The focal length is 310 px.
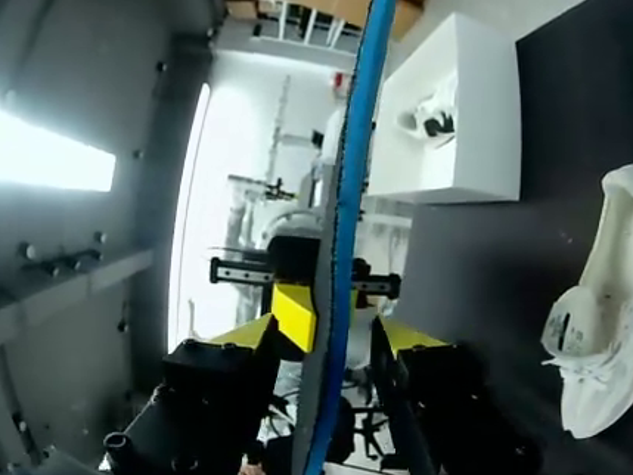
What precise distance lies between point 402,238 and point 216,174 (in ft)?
10.178

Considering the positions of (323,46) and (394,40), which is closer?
(394,40)

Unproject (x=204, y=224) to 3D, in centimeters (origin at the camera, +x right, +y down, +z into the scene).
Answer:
(-173.3, -17.1, 462.6)

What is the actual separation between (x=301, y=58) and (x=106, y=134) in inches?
125.16

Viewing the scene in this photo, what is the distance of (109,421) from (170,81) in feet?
18.280

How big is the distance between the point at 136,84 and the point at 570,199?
186.02 inches

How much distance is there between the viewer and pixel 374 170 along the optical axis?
0.757m

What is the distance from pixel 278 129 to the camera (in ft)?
13.327

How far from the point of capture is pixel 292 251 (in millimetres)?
243

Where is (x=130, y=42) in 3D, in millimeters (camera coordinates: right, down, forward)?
(-2426, -2408, 2889)

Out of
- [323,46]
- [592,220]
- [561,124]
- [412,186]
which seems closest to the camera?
[592,220]

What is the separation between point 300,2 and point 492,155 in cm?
362.1

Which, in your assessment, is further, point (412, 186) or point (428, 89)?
point (412, 186)

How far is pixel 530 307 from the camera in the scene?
1.224 feet

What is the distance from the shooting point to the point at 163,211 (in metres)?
4.490

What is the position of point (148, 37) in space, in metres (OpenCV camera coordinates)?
(-2.414, -2.717, 3.253)

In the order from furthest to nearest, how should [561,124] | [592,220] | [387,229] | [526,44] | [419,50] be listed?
1. [387,229]
2. [419,50]
3. [526,44]
4. [561,124]
5. [592,220]

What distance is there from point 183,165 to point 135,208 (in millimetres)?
1061

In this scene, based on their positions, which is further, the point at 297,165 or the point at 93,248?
the point at 297,165

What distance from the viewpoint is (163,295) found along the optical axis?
465.1 cm

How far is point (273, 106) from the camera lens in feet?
14.760

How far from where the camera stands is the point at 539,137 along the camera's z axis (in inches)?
14.75

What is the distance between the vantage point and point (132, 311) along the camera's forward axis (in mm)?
4566
